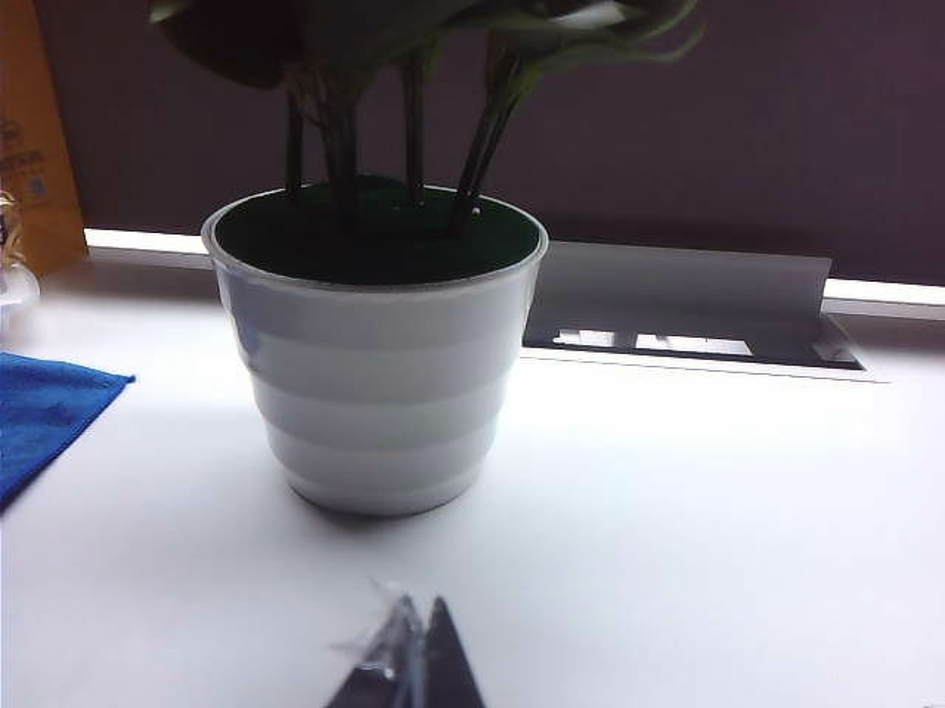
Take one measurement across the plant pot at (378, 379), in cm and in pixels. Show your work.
Actual span ≈ 12.6 cm
Opposite edges: (241, 353), (516, 358)
Span in pixels = √((516 − 241)² + (358 − 353)²) = 275 px
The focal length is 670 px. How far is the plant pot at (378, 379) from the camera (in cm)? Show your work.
Distance from the camera = focal length × actual span ÷ span in pixels = 670 × 12.6 ÷ 275 = 30.7 cm
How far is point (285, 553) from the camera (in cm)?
31.1
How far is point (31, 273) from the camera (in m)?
0.53
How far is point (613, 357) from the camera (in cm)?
49.7
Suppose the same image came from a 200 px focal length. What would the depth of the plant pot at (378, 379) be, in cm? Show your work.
Distance from the camera = focal length × actual span ÷ span in pixels = 200 × 12.6 ÷ 275 = 9.2 cm
